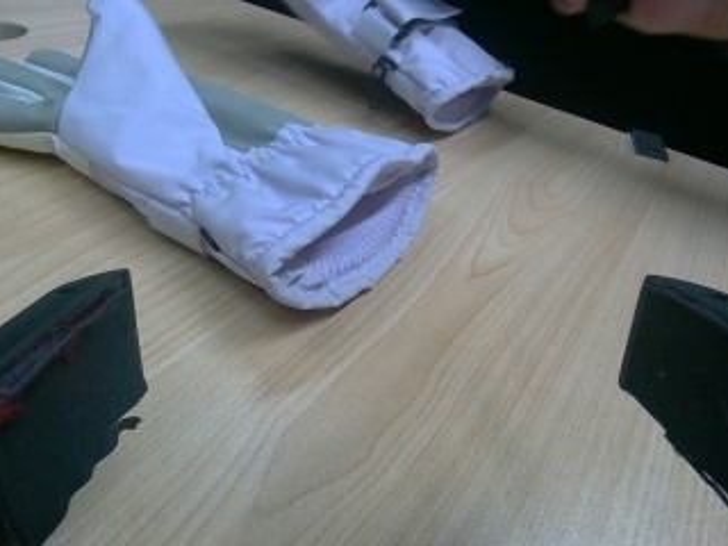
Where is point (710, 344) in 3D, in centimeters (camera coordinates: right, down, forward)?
(5.2, 1.1, 7.7)

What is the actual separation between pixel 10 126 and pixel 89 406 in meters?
0.202

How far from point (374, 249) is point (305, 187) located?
0.037m

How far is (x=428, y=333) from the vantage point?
181mm

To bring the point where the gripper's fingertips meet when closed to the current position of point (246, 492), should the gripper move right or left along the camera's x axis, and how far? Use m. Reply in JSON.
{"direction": "left", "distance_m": 0.033}

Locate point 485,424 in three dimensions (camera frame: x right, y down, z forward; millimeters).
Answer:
(37, 46, 154)

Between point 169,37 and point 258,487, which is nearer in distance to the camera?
point 258,487

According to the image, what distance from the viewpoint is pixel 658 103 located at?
0.382 meters

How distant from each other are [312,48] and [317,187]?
30.6 centimetres

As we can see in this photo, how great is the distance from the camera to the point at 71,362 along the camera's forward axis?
6.7 cm

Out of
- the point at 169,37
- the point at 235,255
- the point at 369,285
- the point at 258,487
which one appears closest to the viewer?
the point at 258,487

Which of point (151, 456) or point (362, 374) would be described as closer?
point (151, 456)

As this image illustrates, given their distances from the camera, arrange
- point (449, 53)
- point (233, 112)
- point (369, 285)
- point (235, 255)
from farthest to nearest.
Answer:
point (449, 53) > point (233, 112) > point (369, 285) > point (235, 255)

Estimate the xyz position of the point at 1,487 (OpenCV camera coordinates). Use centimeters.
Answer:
(-4.2, 2.5, 5.5)

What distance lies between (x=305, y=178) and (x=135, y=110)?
0.277 ft

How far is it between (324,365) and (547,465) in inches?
2.86

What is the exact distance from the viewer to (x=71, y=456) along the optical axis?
0.221 feet

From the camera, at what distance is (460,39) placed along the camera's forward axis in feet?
1.065

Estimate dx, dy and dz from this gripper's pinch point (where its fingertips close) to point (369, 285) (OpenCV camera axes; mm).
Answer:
(-1, 3, 75)

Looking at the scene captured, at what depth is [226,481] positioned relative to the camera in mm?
125

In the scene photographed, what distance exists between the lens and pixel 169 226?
0.594ft

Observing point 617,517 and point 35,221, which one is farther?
point 35,221

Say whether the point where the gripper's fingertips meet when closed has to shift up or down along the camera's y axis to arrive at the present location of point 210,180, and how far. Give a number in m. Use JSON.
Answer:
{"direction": "up", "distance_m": 0.036}

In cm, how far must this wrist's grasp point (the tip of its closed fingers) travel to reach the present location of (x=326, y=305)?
6.2

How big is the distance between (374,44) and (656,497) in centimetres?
27.6

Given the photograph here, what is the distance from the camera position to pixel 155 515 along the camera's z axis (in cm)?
11.5

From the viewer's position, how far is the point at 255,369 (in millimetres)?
154
